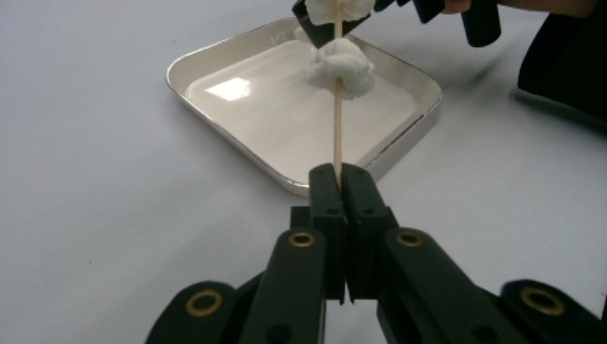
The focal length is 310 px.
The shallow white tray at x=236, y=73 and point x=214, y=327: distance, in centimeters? 21.5 cm
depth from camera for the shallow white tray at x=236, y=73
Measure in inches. 9.4 in
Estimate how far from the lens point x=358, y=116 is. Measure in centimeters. 21.7 cm
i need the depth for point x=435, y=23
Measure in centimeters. 34.0 cm
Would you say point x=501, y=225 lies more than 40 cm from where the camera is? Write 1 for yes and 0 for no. 0
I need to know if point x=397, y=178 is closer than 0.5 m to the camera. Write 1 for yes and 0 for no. 1
